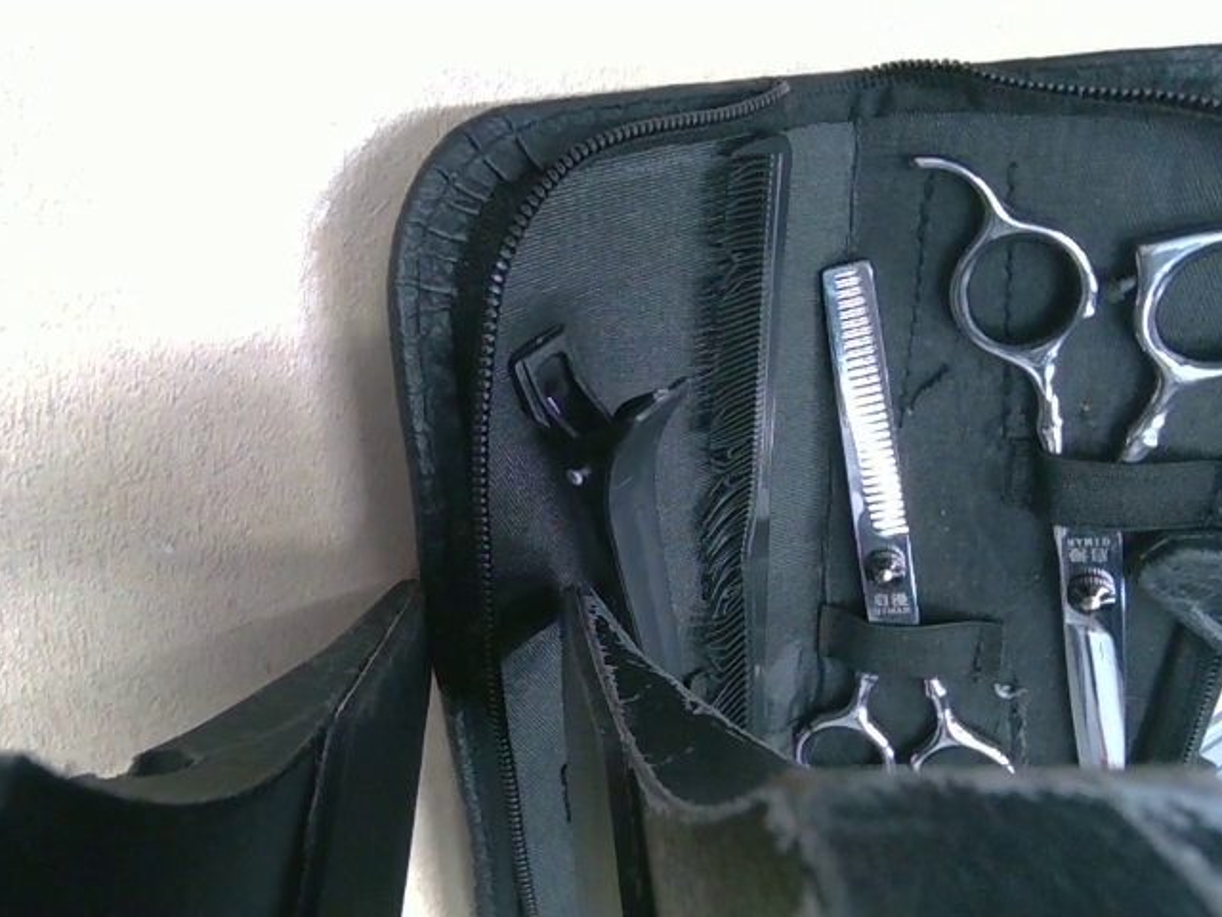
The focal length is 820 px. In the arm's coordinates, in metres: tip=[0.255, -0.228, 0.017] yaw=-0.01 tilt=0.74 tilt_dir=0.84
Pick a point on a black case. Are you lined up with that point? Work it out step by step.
Black case: pixel (1131, 144)
Where the gripper would land if lowered vertically: (495, 600)
Gap right in the image ≈ 0.107 m
Gap up in the image ≈ 0.080 m
Image right, in the arm's axes = (cos(yaw), sin(yaw)) = (cos(-0.01), sin(-0.01)) = (1.000, -0.010)
Image up, in the arm's axes = (-sin(yaw), cos(yaw)) = (0.010, 1.000)
Move = gap right × image right + gap up × image up = 0.107 × (1.000, -0.010) + 0.080 × (0.010, 1.000) = (0.108, 0.079) m
New position = tip + move = (0.255, -0.228) + (0.108, 0.079) = (0.363, -0.149) m
Length of the move = √(0.108² + 0.079²) = 0.134 m
Lined up (within 0.02 m)? 0.134 ≥ 0.02, so no
